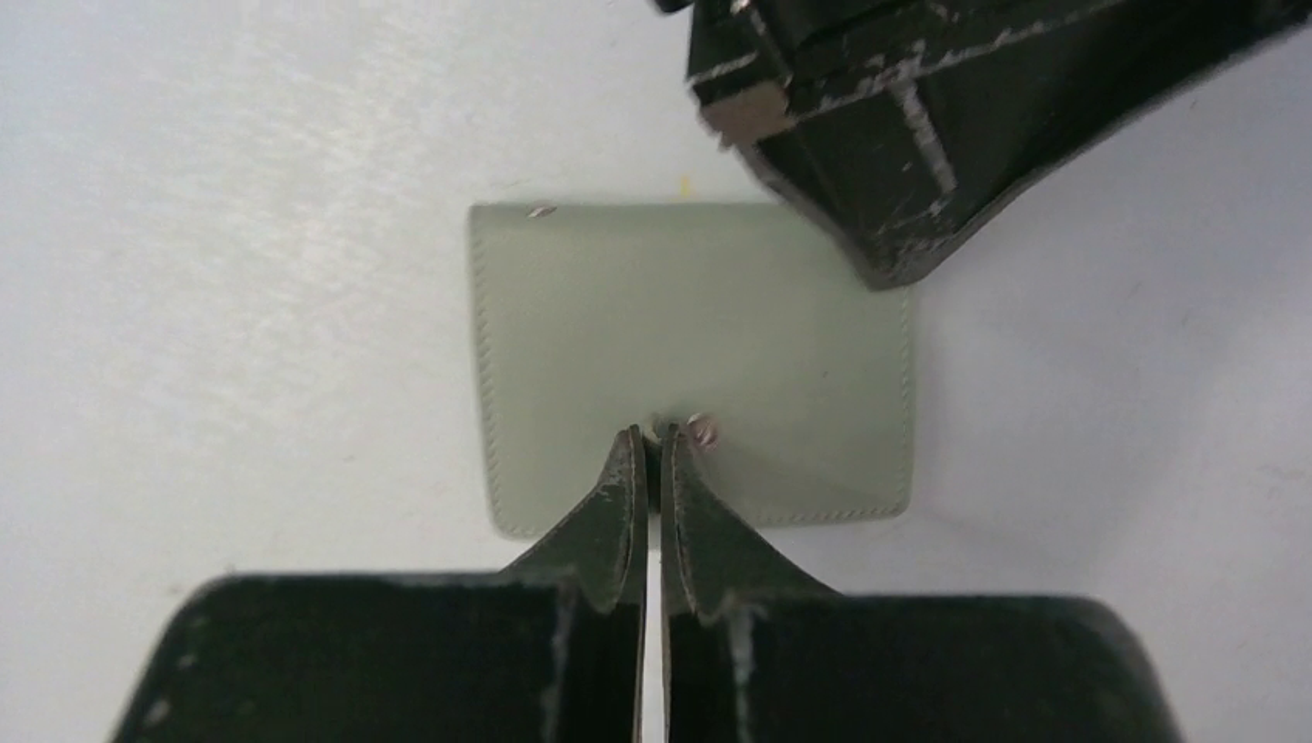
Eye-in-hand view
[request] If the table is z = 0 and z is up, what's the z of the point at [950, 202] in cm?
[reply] 4.6
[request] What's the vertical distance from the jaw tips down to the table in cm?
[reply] 2.3
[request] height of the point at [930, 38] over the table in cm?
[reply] 8.4
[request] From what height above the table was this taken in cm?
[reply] 16.6
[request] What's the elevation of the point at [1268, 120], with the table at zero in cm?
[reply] 0.0
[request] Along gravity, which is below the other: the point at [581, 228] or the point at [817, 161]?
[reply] point at [581, 228]
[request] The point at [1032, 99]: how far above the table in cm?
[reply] 6.4
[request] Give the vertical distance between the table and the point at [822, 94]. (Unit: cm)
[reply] 7.6
